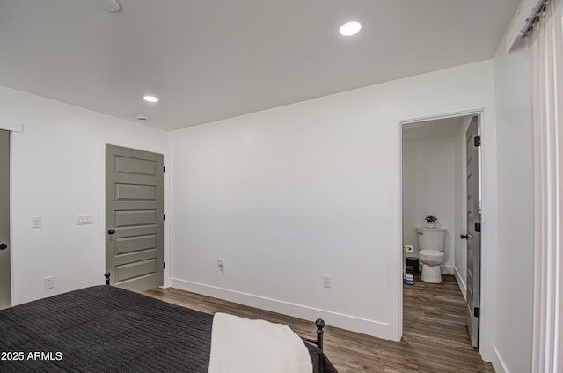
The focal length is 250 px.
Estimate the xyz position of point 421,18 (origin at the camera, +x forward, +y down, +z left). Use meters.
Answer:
(1.57, -1.04, -0.87)

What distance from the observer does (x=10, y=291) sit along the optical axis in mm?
2496

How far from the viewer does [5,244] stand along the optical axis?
2.47 m

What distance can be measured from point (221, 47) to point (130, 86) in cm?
121

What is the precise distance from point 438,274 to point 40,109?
227 inches

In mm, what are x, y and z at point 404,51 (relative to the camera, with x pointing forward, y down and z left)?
(1926, -1031, -937)

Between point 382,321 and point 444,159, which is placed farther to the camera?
point 444,159

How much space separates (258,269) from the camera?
3.21 metres

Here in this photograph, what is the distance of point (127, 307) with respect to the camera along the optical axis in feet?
5.72

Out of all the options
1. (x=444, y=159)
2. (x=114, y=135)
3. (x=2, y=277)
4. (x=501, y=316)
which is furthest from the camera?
(x=444, y=159)

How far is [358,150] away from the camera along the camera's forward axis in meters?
2.58

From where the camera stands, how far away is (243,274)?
3.33 meters

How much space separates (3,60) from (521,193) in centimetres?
384

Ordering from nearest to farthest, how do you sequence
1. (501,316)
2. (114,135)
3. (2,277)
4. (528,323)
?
(528,323) → (501,316) → (2,277) → (114,135)

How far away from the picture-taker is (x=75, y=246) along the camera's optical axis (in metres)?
2.99

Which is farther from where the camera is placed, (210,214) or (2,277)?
(210,214)

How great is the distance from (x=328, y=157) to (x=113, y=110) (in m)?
2.73

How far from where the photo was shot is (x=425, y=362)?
6.82 feet

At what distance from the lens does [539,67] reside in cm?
128

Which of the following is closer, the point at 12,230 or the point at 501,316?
the point at 501,316

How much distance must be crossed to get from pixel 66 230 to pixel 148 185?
1120 millimetres

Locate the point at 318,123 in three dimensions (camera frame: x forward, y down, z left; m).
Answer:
(2.82, -0.70, -0.41)

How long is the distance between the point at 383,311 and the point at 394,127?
5.84ft
